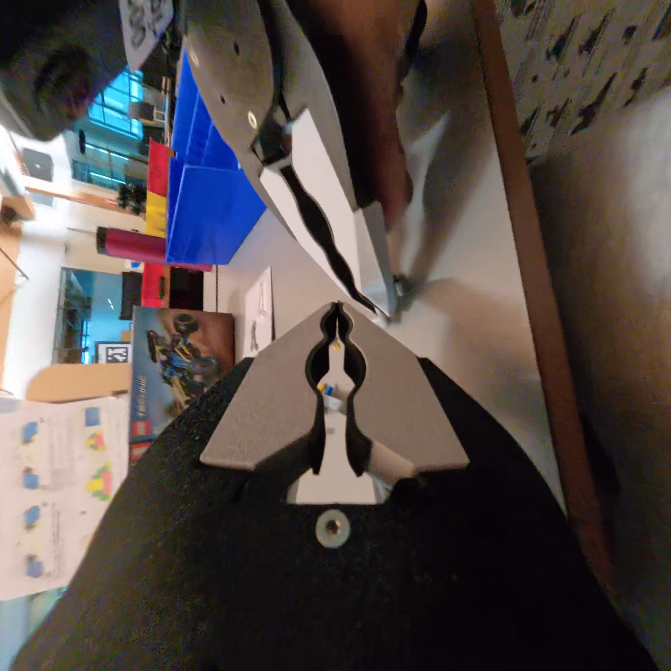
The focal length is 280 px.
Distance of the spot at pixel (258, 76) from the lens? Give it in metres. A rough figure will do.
0.11m
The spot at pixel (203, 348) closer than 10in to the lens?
nope
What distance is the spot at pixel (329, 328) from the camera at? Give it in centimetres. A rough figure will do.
12cm
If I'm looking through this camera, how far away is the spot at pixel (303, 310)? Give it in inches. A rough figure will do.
11in
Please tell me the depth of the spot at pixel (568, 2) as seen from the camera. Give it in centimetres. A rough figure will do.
32cm
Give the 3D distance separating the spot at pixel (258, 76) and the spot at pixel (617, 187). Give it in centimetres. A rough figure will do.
19cm
